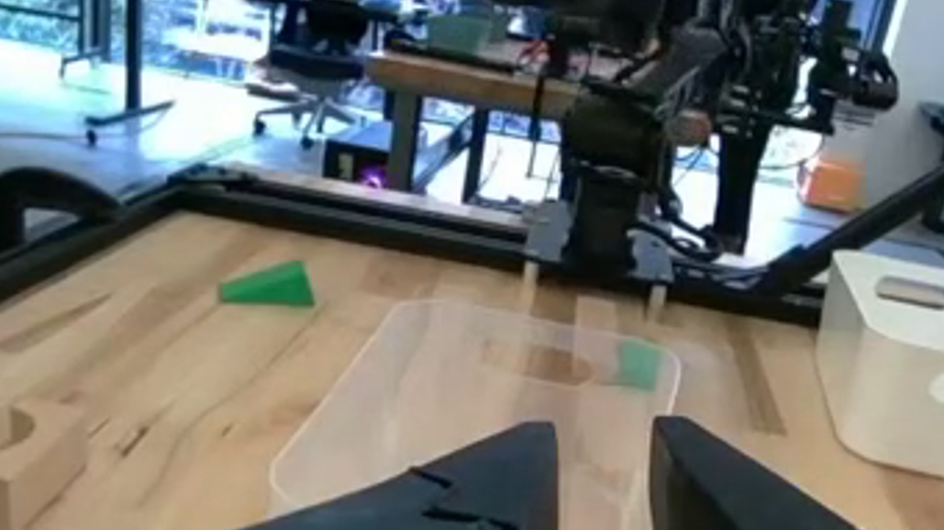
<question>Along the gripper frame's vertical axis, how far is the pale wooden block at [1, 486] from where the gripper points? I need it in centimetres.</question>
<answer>13.0 cm down</answer>
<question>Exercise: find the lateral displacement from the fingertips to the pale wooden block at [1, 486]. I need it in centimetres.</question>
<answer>21.2 cm left</answer>
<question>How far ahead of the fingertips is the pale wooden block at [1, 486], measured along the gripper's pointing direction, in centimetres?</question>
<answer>approx. 20.3 cm</answer>
